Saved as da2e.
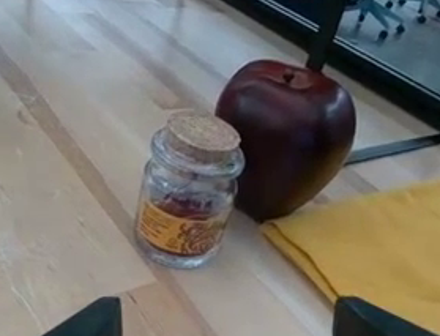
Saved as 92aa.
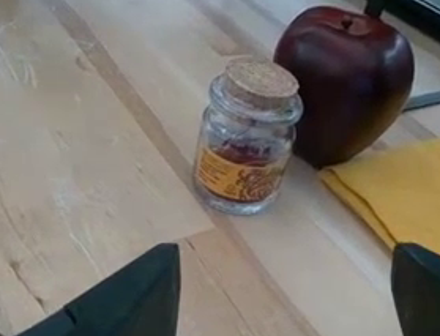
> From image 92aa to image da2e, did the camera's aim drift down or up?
Up
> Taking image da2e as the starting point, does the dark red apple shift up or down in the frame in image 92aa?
Up
